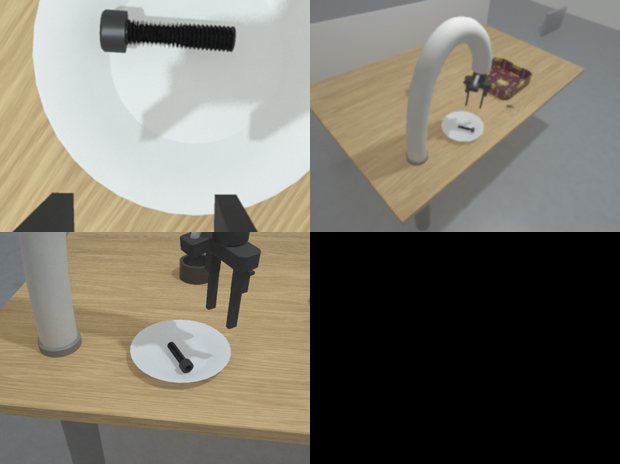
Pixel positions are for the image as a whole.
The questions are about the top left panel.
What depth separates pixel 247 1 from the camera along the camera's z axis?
8.58 inches

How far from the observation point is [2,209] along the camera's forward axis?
9.49 inches

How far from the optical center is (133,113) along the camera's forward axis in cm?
22.8

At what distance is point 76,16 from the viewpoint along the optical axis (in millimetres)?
210

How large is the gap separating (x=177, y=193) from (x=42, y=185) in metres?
0.09

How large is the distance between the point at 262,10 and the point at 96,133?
0.13 m

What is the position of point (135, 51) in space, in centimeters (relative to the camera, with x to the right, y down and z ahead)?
(-1.2, -4.2, 22.2)

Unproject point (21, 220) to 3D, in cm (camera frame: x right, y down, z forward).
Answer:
(-9.2, 7.3, 24.2)

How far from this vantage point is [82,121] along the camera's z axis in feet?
0.71

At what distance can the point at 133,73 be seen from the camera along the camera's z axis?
22.4 centimetres

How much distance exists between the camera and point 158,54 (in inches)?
8.76

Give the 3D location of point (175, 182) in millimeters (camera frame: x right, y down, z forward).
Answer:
(13, 43, 223)

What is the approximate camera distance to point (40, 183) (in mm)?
238

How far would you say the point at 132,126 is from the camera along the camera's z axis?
0.744 ft

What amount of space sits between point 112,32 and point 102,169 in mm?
84
